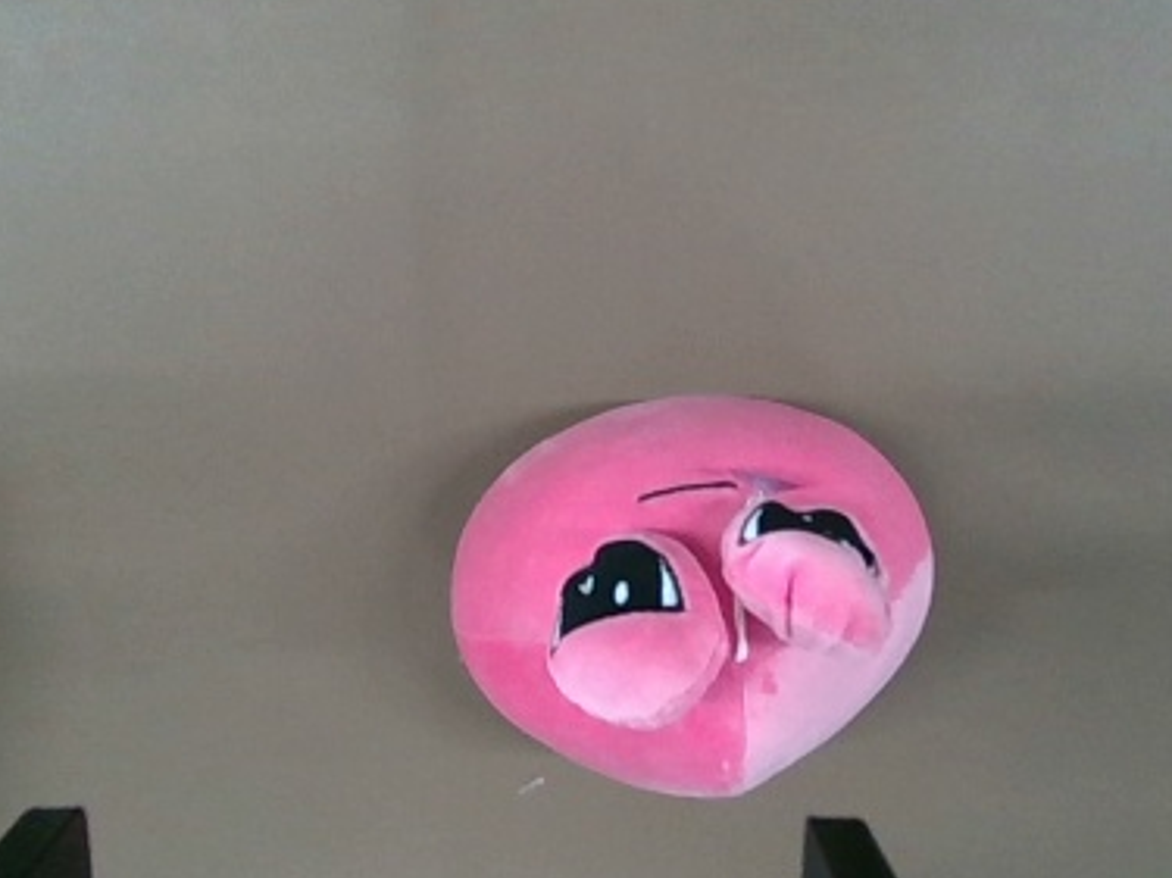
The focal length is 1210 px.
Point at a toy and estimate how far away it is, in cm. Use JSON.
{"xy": [695, 576], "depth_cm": 37.3}
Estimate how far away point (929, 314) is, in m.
0.520
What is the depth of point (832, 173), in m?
0.511
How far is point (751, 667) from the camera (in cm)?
38.6
